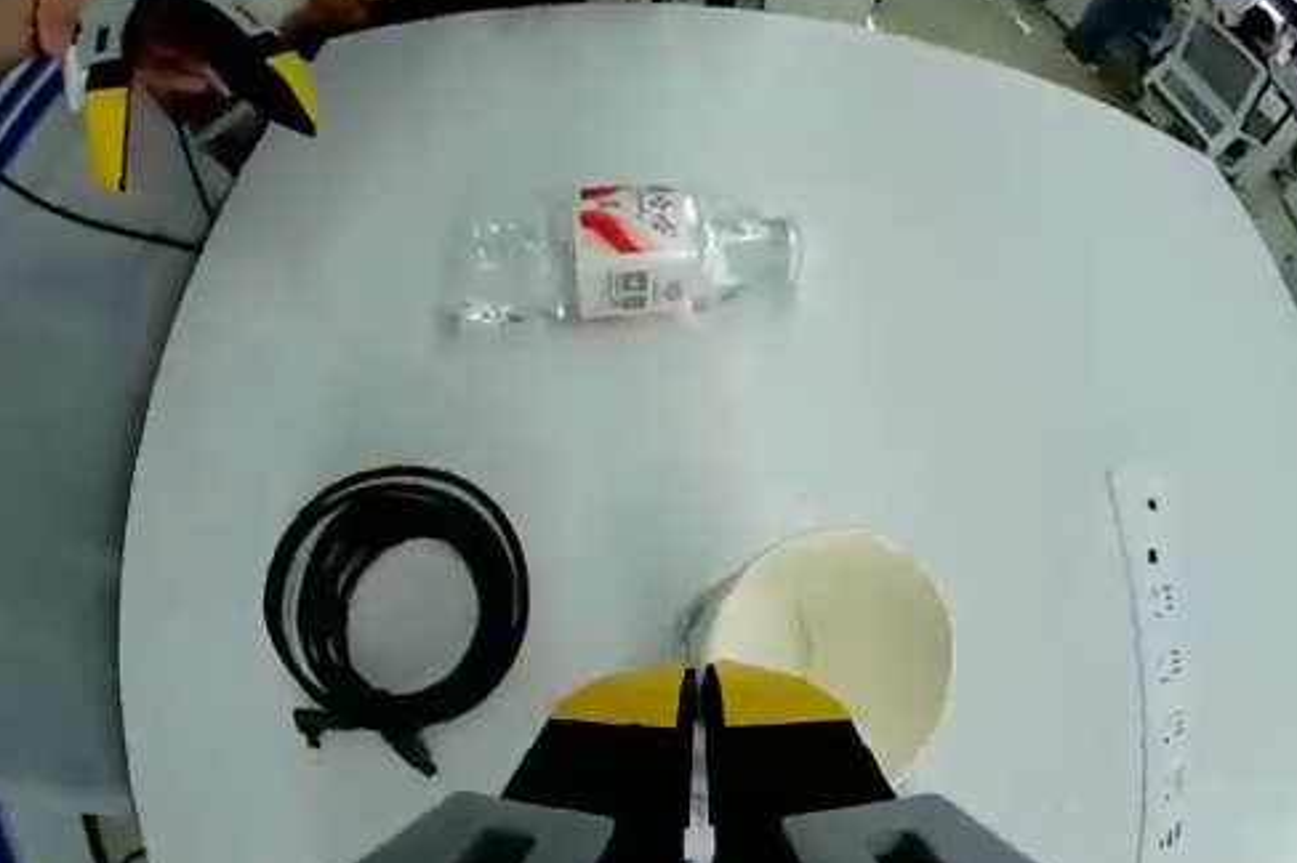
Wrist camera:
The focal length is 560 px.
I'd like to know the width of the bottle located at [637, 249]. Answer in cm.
6.0
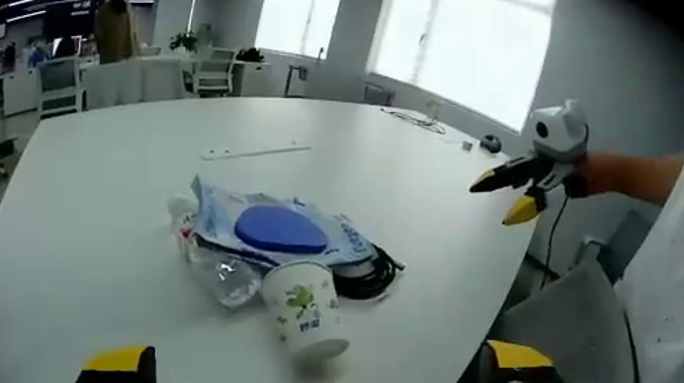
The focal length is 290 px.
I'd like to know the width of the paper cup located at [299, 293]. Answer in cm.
6.0
